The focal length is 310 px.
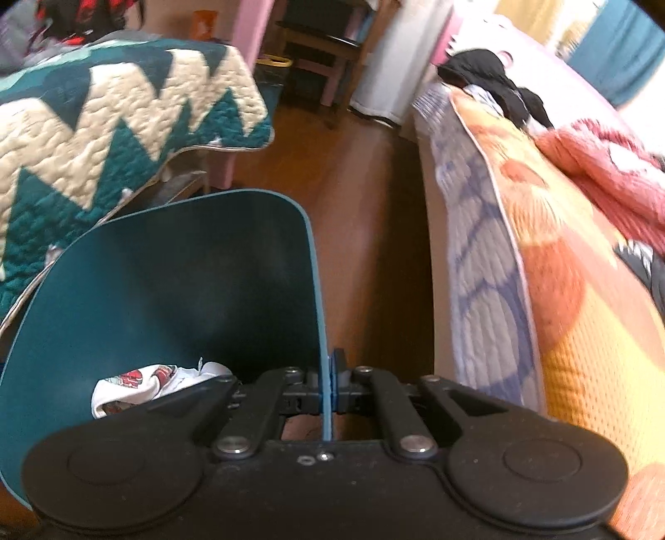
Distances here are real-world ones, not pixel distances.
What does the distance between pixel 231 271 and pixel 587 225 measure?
16.15 inches

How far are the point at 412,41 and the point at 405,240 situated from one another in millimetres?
1235

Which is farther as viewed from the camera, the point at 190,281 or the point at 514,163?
the point at 514,163

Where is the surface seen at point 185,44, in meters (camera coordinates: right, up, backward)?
(-0.235, 0.396, -0.357)

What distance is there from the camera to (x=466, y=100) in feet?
2.286

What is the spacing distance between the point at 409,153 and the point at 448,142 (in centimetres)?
84.3

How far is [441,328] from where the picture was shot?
35.1 cm

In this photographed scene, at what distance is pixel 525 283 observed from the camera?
219 mm

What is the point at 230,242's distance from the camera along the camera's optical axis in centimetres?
21.3

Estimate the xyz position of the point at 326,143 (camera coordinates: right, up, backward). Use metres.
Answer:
(-0.004, 0.556, -1.143)

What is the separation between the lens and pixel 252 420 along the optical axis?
0.216 feet

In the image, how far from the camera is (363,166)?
109.0cm

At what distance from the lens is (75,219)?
0.845 feet

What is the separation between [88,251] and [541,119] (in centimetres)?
161.0

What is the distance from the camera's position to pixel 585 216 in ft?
1.018

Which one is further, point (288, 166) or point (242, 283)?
point (288, 166)

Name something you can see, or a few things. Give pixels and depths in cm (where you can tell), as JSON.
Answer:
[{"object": "zigzag quilt", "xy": [103, 125], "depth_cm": 24.0}, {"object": "crumpled white printed wrapper", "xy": [136, 384]}, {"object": "teal bin", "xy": [174, 283], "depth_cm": 23.5}, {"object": "orange quilt", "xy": [574, 332], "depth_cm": 15.6}]

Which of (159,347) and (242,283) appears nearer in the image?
(242,283)
